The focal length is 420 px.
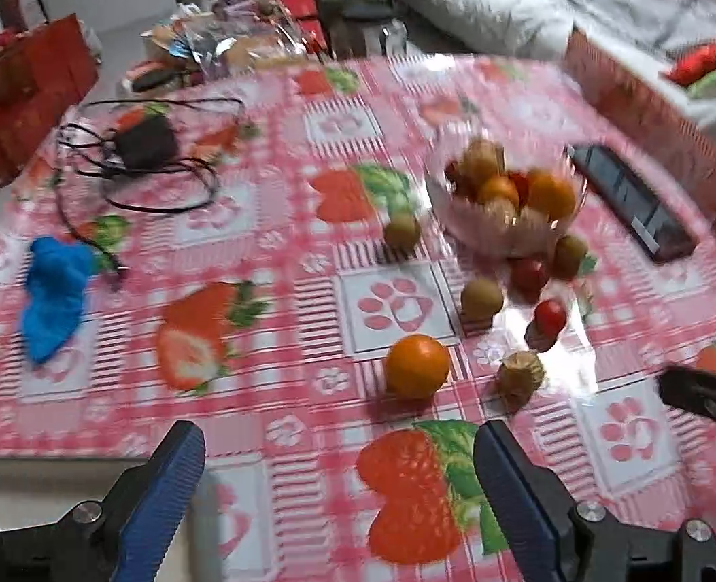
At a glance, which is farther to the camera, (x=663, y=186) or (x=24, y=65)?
(x=24, y=65)

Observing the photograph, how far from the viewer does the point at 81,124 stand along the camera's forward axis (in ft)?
1.501

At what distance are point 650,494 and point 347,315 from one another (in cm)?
22.4

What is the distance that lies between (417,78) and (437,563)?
1.719 ft

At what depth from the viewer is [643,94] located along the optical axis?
1.317 ft

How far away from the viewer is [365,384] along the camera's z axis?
236 mm

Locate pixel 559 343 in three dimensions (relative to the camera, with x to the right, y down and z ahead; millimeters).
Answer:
(132, 32, 248)

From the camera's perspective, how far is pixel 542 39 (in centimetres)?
111.2

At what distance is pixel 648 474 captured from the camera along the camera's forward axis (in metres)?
0.188

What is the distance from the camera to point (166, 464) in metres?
0.088

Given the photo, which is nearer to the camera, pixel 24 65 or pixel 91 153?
pixel 91 153

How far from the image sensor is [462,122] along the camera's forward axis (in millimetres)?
421

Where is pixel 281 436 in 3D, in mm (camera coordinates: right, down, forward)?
(-41, 79, 216)

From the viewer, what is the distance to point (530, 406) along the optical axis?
22.2 centimetres

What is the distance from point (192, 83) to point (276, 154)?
533mm

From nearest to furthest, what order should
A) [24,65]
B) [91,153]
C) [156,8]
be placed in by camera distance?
1. [91,153]
2. [24,65]
3. [156,8]

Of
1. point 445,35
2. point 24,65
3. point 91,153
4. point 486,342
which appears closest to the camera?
point 486,342

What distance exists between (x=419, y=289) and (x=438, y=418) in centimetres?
9.2

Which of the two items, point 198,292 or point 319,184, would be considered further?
point 319,184

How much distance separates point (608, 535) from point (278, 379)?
0.660 ft

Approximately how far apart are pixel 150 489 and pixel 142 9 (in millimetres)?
4709

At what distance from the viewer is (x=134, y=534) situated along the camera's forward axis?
0.217 ft

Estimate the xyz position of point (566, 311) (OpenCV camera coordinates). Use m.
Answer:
(0.133, 0.011, 0.244)
